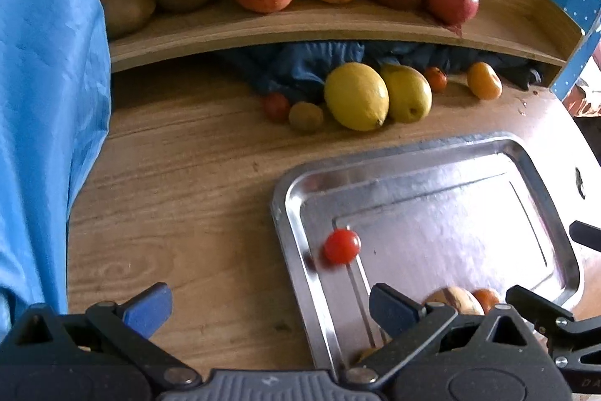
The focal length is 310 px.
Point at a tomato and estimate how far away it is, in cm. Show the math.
Pixel: (342, 246)
Endpoints: (322, 247), (360, 247)
Apparent size = 360 − 322 = 38 px
Physical size ≈ 2.7 cm
Distance = focal length × physical size ÷ apparent size = 310 × 2.7 ÷ 38 = 22.0 cm
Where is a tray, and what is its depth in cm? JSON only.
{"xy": [518, 155], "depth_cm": 26.3}
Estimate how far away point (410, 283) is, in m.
0.212
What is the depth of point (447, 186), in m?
0.248
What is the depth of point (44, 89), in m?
0.156
